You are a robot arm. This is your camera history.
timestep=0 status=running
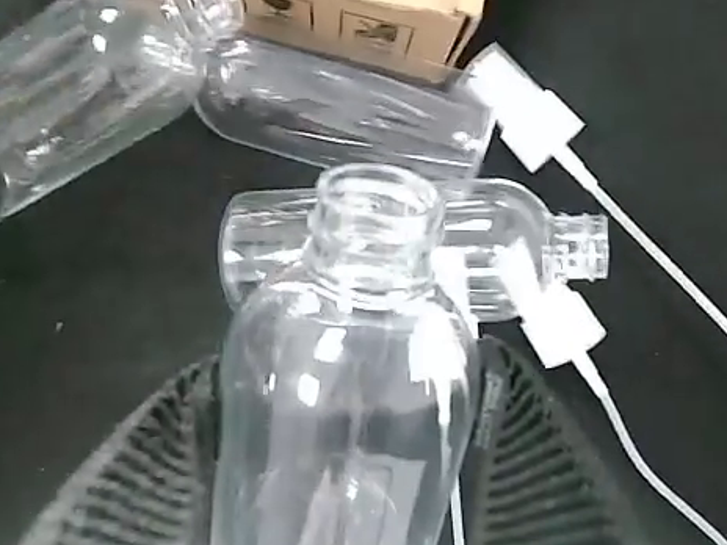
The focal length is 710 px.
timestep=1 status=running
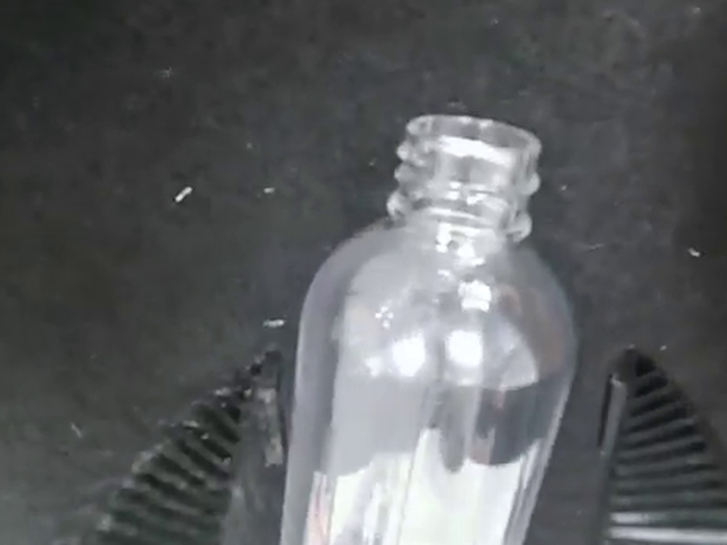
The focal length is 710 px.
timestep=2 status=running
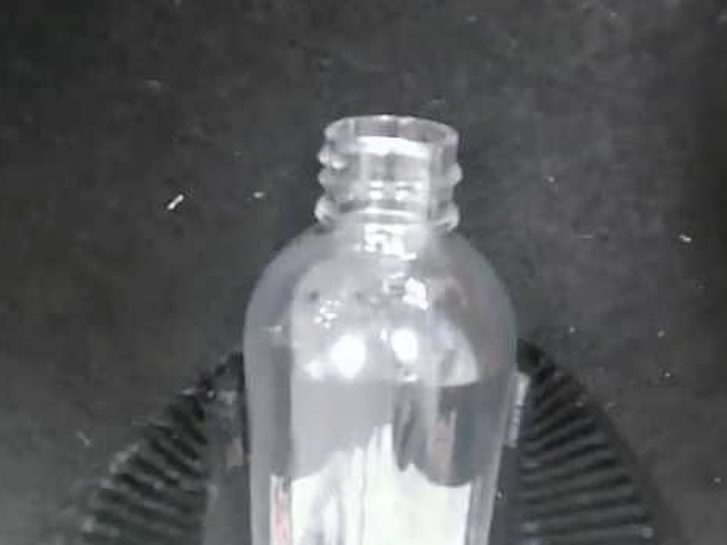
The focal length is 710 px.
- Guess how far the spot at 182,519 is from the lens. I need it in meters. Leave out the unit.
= 0.093
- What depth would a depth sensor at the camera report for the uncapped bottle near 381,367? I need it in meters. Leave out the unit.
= 0.107
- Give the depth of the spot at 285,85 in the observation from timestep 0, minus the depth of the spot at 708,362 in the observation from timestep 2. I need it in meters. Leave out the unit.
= 0.079
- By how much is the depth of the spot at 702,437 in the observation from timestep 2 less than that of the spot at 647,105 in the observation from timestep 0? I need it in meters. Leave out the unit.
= 0.110
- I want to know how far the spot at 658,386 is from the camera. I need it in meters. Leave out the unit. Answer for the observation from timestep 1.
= 0.113
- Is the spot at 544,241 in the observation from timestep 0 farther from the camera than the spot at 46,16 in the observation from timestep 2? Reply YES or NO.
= YES
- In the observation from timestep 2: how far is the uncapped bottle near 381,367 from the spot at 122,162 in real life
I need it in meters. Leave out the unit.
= 0.055
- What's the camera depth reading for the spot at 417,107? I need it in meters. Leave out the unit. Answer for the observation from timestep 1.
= 0.114
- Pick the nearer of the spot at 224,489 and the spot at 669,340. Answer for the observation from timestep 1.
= spot at 224,489
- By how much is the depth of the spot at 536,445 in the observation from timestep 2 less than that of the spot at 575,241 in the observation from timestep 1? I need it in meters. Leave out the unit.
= 0.021
